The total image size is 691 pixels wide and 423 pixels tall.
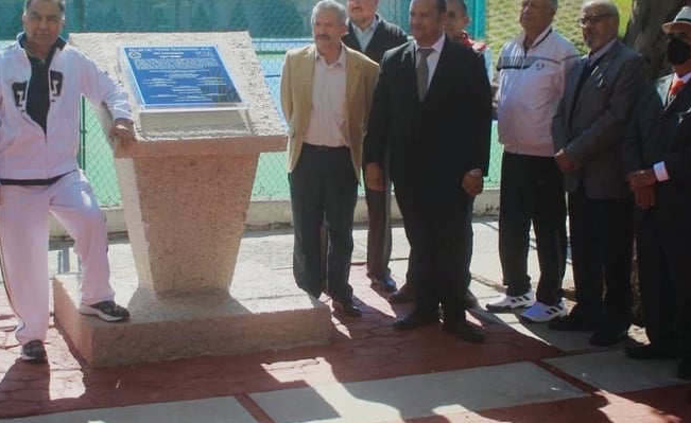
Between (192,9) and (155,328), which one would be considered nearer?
(155,328)

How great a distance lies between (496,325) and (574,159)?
116 cm

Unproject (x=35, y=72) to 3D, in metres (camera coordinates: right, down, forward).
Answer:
(-1.56, -0.70, 5.44)

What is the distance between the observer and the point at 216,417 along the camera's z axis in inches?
198

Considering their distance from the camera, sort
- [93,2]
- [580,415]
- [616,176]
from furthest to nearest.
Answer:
[93,2] → [616,176] → [580,415]

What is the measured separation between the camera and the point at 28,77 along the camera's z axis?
17.8 ft

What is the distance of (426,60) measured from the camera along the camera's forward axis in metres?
6.28

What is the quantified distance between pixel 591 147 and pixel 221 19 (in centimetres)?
402

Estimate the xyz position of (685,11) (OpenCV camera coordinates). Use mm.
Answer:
(1766, -1046, 5789)

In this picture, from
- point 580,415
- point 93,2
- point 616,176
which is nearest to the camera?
point 580,415

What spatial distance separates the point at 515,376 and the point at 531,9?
7.26 feet

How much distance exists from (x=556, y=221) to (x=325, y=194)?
1416 millimetres

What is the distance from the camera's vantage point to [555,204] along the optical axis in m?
6.72

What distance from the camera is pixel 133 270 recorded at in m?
6.95

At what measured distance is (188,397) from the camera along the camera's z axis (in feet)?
17.3

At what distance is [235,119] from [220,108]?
105mm

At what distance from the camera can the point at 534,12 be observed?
6.53 m

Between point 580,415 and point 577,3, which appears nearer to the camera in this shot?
point 580,415

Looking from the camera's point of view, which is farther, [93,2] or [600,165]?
[93,2]

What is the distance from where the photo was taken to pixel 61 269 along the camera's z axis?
7612 millimetres

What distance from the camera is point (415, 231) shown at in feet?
21.3

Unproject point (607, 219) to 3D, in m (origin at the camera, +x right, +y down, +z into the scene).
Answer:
(1.49, 0.05, 6.35)

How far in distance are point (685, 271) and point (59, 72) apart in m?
3.42
